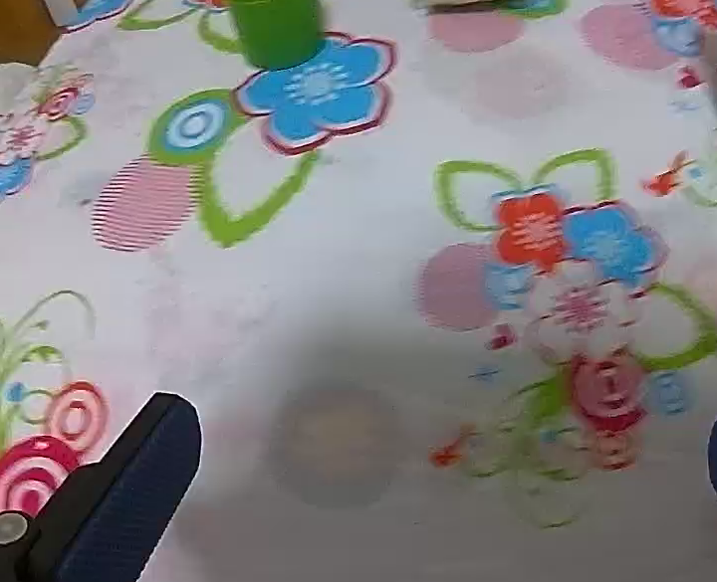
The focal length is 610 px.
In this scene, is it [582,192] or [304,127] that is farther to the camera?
[304,127]

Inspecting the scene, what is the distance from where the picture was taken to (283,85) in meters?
0.31

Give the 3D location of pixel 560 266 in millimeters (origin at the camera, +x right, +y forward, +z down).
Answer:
(76, 223, -9)

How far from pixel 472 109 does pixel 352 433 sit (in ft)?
0.53

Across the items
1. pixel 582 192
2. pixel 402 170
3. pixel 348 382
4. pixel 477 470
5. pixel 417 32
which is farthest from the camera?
pixel 417 32

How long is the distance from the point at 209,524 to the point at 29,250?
17.0 cm

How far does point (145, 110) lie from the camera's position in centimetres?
31.7

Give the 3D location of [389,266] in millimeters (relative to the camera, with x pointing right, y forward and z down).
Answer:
(12, 237, -10)

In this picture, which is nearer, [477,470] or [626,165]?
[477,470]

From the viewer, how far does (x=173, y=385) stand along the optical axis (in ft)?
0.73

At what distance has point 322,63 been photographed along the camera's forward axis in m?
0.31

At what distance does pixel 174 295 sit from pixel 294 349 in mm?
60

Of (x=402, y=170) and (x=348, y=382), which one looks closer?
(x=348, y=382)

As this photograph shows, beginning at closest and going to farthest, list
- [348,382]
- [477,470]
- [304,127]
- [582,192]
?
[477,470] < [348,382] < [582,192] < [304,127]

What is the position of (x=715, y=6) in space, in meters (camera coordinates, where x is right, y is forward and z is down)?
(0.215, 0.298, -0.172)

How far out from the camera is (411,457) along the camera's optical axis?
0.641ft

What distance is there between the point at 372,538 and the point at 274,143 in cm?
18.5

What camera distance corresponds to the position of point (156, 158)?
0.962ft

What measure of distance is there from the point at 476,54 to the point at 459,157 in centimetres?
7.7

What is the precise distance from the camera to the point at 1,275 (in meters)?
0.27

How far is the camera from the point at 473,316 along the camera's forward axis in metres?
0.22

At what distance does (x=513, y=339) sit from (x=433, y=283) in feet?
0.12

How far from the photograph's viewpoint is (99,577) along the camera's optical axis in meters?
0.08
